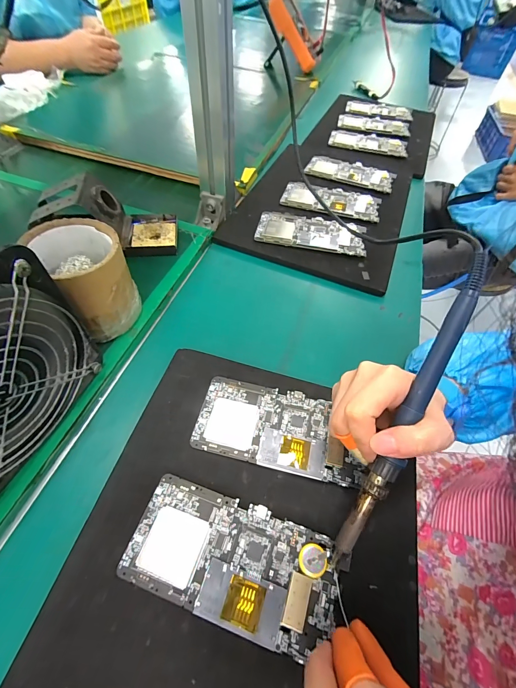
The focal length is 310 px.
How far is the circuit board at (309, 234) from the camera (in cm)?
44.5
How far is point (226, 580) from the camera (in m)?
0.219
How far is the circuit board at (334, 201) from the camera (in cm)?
49.8
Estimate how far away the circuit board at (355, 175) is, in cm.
54.8
